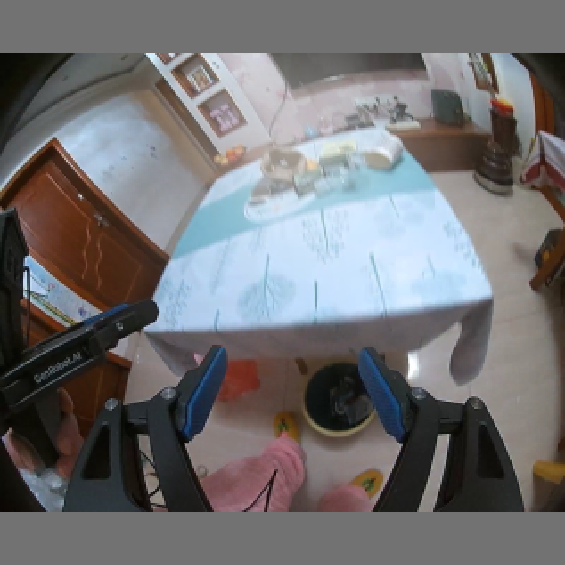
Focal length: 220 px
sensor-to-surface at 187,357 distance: 56 centimetres.
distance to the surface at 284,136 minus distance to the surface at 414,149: 40 centimetres.
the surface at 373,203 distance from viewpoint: 34 centimetres.
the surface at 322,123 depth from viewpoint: 139 centimetres.
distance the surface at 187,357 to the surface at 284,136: 185 centimetres.
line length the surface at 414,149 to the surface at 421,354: 141 centimetres.
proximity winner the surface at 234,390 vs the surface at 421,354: The surface at 421,354.
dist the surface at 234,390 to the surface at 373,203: 96 centimetres.
